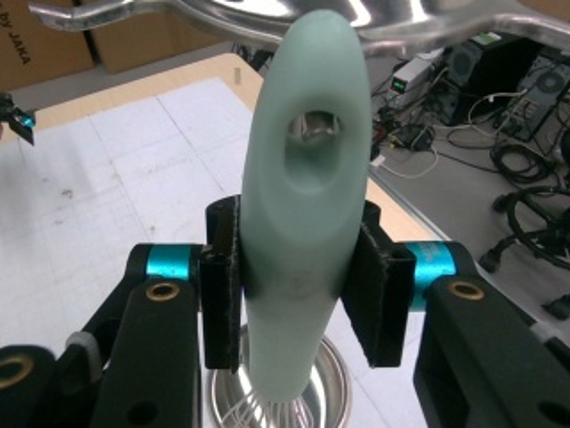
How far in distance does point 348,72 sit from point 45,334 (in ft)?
1.568

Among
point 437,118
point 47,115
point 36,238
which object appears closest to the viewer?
point 36,238

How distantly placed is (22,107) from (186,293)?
6.845ft

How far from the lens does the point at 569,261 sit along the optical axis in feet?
4.067

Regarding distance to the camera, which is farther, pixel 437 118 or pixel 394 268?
pixel 437 118

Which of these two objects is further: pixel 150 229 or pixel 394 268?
pixel 150 229

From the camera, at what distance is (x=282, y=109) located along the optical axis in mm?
68

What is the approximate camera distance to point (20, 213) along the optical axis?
0.524m

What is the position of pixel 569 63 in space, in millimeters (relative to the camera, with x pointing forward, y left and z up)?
(1441, -988, 527)

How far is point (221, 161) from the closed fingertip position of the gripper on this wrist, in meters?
0.514

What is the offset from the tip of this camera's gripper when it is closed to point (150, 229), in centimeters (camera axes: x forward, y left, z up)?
(40.5, 18.3, -1.4)

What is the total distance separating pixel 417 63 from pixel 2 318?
1859 millimetres

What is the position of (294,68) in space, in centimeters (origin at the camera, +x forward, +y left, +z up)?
(6.5, -0.2, 2.4)

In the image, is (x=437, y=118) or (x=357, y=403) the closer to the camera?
(x=357, y=403)

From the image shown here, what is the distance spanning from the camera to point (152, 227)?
51.9cm

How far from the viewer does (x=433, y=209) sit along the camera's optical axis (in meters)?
1.455

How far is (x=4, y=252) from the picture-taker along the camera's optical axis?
1.574 feet

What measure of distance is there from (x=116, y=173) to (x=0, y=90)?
1682mm

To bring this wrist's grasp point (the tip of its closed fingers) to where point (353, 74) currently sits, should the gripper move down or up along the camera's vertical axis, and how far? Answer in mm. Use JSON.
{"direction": "up", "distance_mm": 30}

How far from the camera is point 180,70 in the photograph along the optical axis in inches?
31.60

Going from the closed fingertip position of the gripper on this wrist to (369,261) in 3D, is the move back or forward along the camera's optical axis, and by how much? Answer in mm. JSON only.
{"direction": "back", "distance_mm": 28}

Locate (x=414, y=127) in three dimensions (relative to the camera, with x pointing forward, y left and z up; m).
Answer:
(1.672, -0.536, 0.362)

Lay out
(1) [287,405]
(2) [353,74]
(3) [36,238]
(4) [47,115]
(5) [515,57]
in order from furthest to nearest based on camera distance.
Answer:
(5) [515,57], (4) [47,115], (3) [36,238], (1) [287,405], (2) [353,74]

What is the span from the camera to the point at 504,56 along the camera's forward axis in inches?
60.38

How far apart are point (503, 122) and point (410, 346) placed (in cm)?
154.7

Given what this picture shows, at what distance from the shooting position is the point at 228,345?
86mm

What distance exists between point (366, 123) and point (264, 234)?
29 mm
